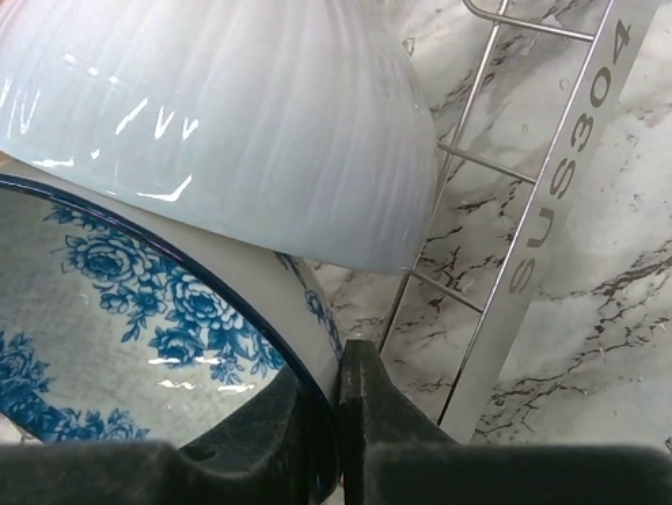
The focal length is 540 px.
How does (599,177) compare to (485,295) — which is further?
(485,295)

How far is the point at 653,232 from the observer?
0.535ft

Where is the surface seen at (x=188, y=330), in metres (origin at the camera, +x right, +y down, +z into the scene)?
(-0.048, 0.025, 0.174)

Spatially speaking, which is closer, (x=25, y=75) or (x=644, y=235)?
(x=25, y=75)

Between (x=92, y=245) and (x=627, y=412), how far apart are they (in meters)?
0.173

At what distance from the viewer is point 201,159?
9.6cm

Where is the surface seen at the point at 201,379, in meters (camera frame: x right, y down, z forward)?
(-0.044, 0.042, 0.175)

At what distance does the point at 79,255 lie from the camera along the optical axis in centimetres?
15.9

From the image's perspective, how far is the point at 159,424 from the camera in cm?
17.2

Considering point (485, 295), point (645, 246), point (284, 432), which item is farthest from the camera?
point (485, 295)

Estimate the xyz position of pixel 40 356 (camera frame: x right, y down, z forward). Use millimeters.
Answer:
(-89, 32, 163)

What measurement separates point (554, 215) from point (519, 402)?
3.45 inches

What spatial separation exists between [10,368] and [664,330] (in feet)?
0.652

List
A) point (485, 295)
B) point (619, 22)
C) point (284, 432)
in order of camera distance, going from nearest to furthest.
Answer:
point (284, 432) < point (619, 22) < point (485, 295)

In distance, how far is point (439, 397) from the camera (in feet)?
0.675

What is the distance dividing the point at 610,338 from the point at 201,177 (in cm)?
14.1

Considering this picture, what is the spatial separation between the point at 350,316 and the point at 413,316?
0.031 m

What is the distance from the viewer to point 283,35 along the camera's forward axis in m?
0.101

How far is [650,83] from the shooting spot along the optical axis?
0.545 ft

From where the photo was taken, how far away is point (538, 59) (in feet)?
0.620

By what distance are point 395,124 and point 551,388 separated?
0.382 ft

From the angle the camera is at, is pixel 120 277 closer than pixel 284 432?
No

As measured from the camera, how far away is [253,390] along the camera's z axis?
16.7cm
